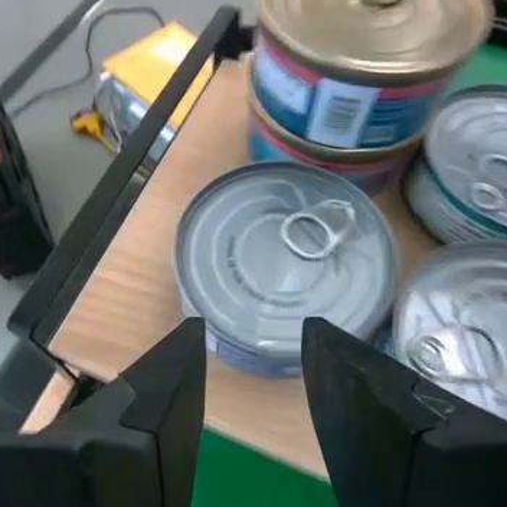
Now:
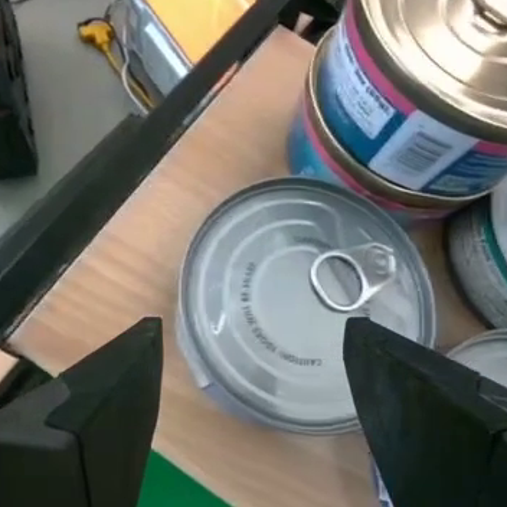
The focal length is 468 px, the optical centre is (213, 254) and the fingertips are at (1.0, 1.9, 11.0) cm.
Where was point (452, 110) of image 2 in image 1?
[352, 71]
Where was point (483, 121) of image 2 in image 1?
[379, 72]
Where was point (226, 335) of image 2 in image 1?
[222, 297]
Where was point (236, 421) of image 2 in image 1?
[248, 375]
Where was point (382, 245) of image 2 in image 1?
[338, 201]
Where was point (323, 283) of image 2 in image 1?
[294, 239]
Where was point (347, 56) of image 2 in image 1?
[266, 56]
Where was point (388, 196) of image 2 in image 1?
[334, 160]
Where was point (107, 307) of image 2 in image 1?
[121, 307]
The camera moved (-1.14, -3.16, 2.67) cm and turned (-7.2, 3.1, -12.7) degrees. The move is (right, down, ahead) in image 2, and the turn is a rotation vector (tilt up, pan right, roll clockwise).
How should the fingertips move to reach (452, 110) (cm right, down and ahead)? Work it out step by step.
Match in image 1: (352, 71)
Lens distortion: small
Without the rotation = (352, 71) rotated by (7.2, -3.1, 12.7) degrees = (376, 38)
Parallax in x = 376 - 452 = -76 px
Pixels from centre = 376 - 213 = 163 px
Depth = (focal length * move right - pixels from centre * move ahead) / parallax = (468 * (-1.14) - 163 * 2.67) / (-76) = (-533.52 - 435.21) / (-76) = -968.73 / (-76) = 12.7 cm
Right of the camera = (x - centre x) * depth / focal length = (452 - 213) * 12.7 / 468 = 6.5 cm
Down from the camera = (y - centre y) * depth / focal length = (110 - 254) * 12.7 / 468 = -3.9 cm
Offset = (right, down, depth) - fingertips = (6.5, -3.9, 12.7) - (1.0, 1.9, 11.0) = (5.5, -5.8, 1.7) cm
If I closed now, would that point be between the fingertips? no
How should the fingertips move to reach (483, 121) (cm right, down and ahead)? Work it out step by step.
Match in image 1: (379, 72)
Lens distortion: small
Without the rotation = (379, 72) rotated by (7.2, -3.1, 12.7) degrees = (403, 46)
Parallax in x = 403 - 483 = -80 px
Pixels from centre = 403 - 213 = 190 px
Depth = (focal length * move right - pixels from centre * move ahead) / parallax = (468 * (-1.14) - 190 * 2.67) / (-80) = (-533.52 - 507.3) / (-80) = -1040.82 / (-80) = 13.0 cm
Right of the camera = (x - centre x) * depth / focal length = (483 - 213) * 13.0 / 468 = 7.5 cm
Down from the camera = (y - centre y) * depth / focal length = (121 - 254) * 13.0 / 468 = -3.7 cm
Offset = (right, down, depth) - fingertips = (7.5, -3.7, 13.0) - (1.0, 1.9, 11.0) = (6.5, -5.6, 2.0) cm
If I closed now, would that point be between the fingertips? no
